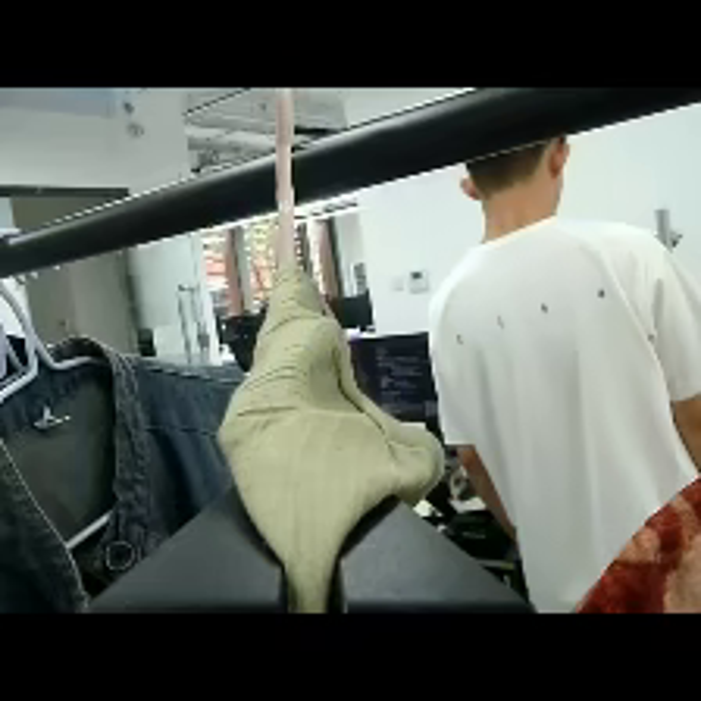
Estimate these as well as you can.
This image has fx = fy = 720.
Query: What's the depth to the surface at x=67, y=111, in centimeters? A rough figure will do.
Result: 489 centimeters
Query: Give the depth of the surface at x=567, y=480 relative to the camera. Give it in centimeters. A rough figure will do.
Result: 110 centimeters
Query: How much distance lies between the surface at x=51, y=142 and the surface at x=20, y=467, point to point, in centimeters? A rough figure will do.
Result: 491 centimeters
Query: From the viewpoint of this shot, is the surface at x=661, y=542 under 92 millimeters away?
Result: no
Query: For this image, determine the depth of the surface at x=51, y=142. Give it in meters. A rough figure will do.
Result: 4.82 meters
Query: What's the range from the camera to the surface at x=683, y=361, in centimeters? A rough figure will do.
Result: 104 centimeters
